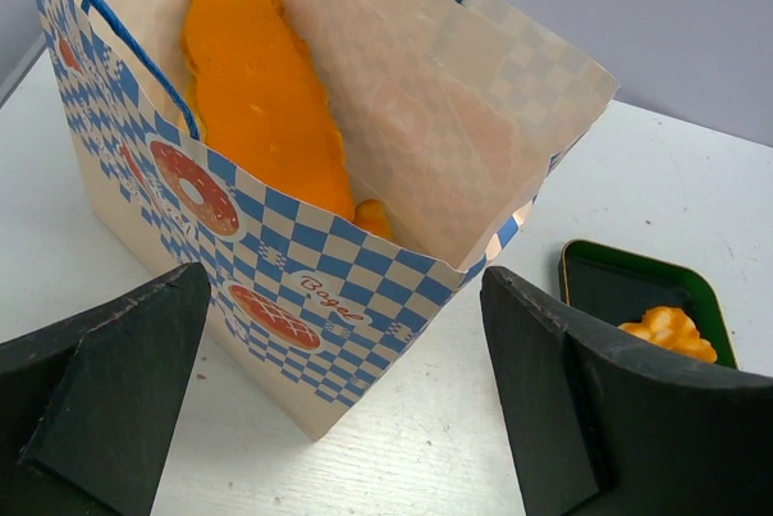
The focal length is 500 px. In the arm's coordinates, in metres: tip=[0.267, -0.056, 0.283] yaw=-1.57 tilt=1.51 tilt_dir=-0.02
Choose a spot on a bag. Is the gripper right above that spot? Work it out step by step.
Bag: pixel (460, 99)
Going straight down, the gripper lands at: (255, 453)
Error right in the image ≈ 0.081 m
Error up in the image ≈ 0.164 m
Image right, in the arm's axes = (cos(yaw), sin(yaw)) = (cos(-1.57), sin(-1.57)) = (0.001, -1.000)
Image up, in the arm's axes = (-sin(yaw), cos(yaw)) = (1.000, 0.001)
Move = error right × image right + error up × image up = 0.081 × (0.001, -1.000) + 0.164 × (1.000, 0.001) = (0.164, -0.081) m
Target = tip + move = (0.267, -0.056) + (0.164, -0.081) = (0.431, -0.137) m
Distance to move = √(0.164² + (-0.081)²) = 0.183 m
Lined up (within 0.02 m)? 0.183 ≥ 0.02, so no
